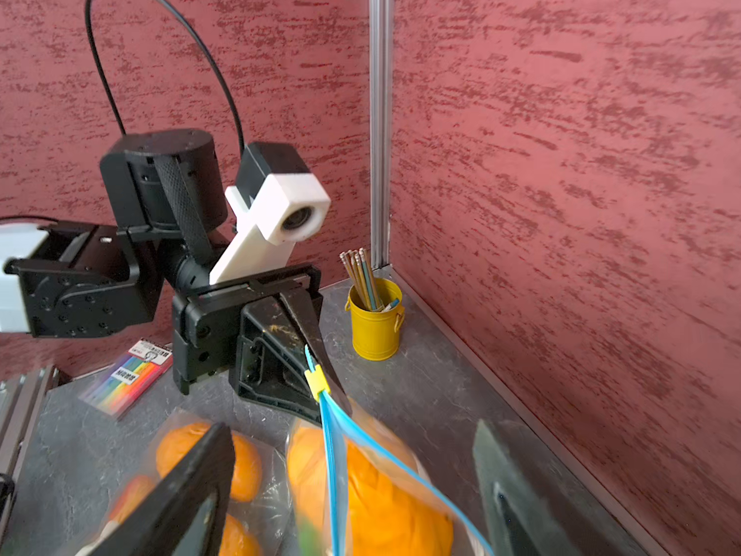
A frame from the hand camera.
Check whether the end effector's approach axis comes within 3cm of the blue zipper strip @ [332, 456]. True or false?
false

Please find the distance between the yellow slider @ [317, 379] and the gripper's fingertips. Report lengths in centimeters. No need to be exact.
8cm

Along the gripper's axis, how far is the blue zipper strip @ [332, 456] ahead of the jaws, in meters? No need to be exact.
0.04m

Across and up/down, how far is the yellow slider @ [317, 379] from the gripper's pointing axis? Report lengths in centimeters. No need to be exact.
2cm to the left; 5cm down

